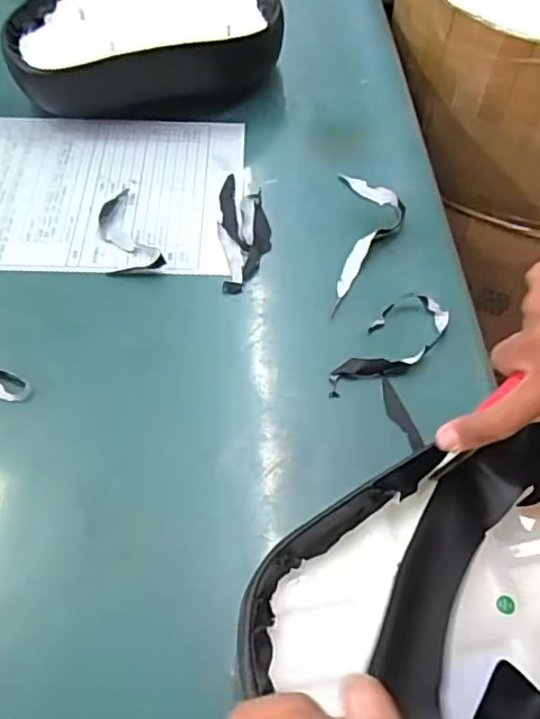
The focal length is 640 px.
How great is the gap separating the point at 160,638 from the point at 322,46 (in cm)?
68.6

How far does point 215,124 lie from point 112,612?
48.0 cm

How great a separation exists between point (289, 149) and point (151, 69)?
5.90 inches

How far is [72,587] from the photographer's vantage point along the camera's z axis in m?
0.40

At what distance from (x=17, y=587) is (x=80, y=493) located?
6.9 centimetres

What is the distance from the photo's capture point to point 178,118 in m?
0.66

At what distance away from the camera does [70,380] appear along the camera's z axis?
0.47 m

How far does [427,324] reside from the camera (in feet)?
1.70

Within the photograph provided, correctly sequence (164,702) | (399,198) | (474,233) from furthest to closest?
(474,233) > (399,198) > (164,702)

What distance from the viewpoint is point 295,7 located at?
83.6cm

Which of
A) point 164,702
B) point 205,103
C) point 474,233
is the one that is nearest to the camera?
point 164,702

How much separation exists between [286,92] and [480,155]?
259 mm

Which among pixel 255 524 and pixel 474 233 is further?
pixel 474 233

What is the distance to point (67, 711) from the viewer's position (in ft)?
1.16

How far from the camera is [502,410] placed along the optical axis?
32.3 centimetres

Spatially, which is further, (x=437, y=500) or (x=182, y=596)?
(x=182, y=596)

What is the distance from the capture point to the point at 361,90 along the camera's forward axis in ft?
2.35

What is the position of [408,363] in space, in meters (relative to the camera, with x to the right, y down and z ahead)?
(0.104, 0.004, 0.483)

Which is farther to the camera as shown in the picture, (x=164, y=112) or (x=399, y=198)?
(x=164, y=112)

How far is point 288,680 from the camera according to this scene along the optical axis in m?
0.32

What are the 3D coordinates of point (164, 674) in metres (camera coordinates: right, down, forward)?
(-0.062, 0.185, 0.369)

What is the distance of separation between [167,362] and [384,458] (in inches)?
6.94

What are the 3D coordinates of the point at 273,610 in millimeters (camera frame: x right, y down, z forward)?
(2, 136, 340)
